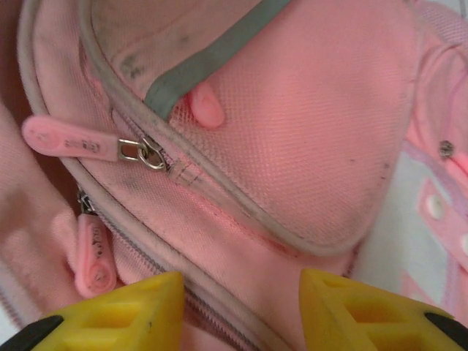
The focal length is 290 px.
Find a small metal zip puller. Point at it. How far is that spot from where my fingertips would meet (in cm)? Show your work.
Where the fingertips would meet: pixel (240, 285), depth ≈ 9.3 cm
Small metal zip puller: pixel (51, 137), depth ≈ 9.3 cm
Forward = object depth − fingertip depth = 9.3 − 9.3 = 0.0 cm
Right of the fingertips ≈ -6.1 cm
Down from the fingertips ≈ -4.8 cm
Total distance = √(forward² + right² + down²) = √(0.0² + (-6.1)² + (-4.8)²) = 7.8 cm
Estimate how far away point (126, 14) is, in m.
0.106
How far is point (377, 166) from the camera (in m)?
0.148
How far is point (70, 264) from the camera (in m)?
0.099
